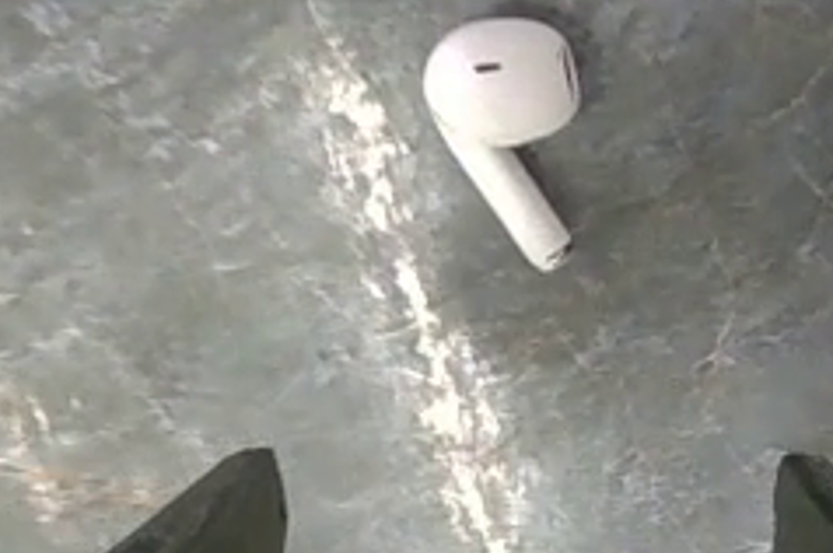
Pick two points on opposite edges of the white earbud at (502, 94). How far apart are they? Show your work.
Actual span ~ 2.6 cm
Endpoints: (502, 19), (502, 222)
Span in pixels = 222 - 19 = 203 px
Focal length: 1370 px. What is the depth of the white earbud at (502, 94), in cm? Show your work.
Depth = focal length * actual span / span in pixels = 1370 * 2.6 / 203 = 17.5 cm
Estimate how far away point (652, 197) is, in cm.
17.2
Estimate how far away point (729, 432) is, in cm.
17.9
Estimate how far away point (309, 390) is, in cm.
18.9
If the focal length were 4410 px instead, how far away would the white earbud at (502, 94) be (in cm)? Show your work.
Depth = focal length * actual span / span in pixels = 4410 * 2.6 / 203 = 56.5 cm
